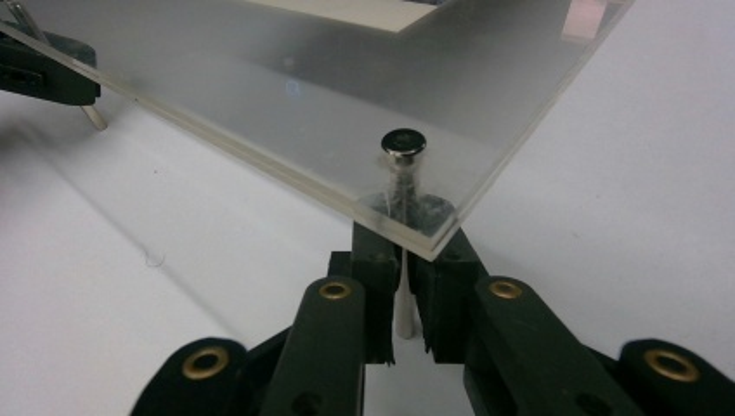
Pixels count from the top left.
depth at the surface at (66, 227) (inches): 6.8
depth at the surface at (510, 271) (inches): 4.7
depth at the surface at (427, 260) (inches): 3.0
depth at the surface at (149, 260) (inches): 5.9
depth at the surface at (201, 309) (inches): 5.2
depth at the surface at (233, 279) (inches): 5.4
